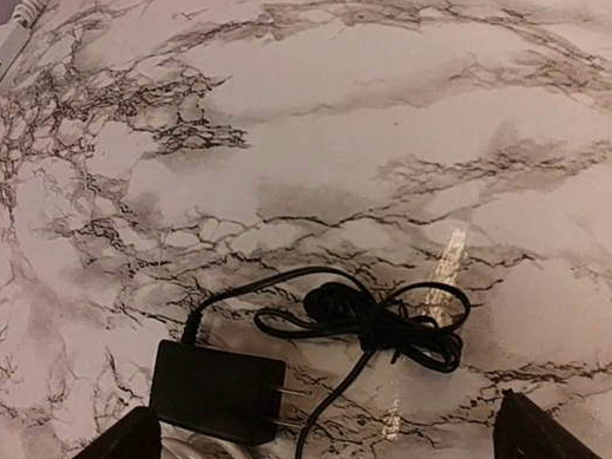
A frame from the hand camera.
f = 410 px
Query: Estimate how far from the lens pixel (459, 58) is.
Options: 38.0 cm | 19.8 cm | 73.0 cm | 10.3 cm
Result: 19.8 cm
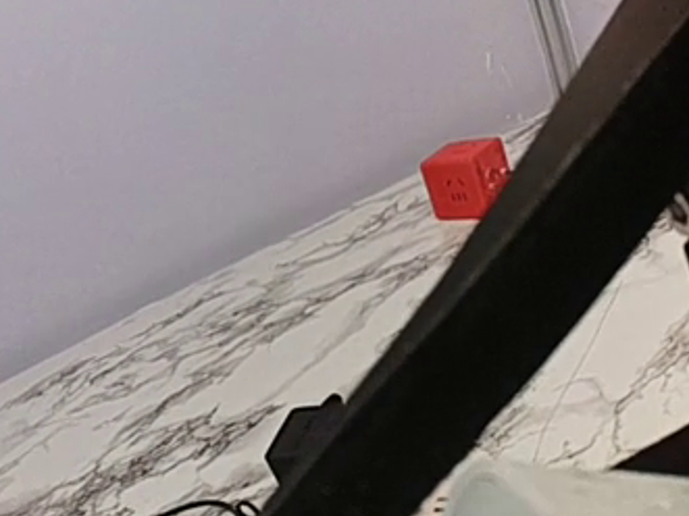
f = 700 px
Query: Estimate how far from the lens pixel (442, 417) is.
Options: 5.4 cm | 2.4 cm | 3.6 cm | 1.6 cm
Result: 5.4 cm
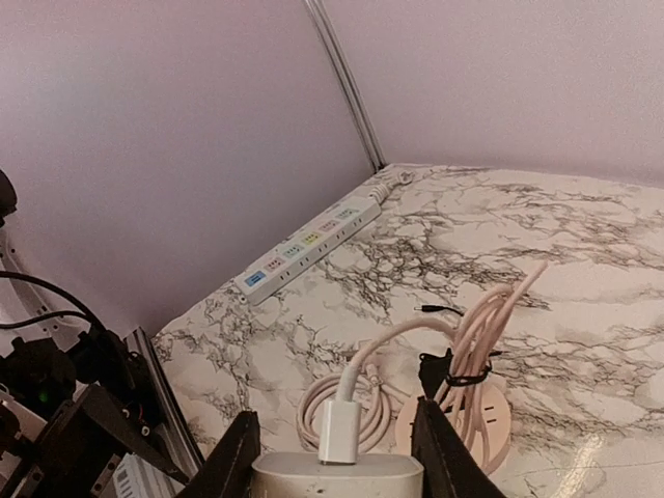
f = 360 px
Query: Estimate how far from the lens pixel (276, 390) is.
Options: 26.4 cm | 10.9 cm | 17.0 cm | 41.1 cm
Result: 41.1 cm
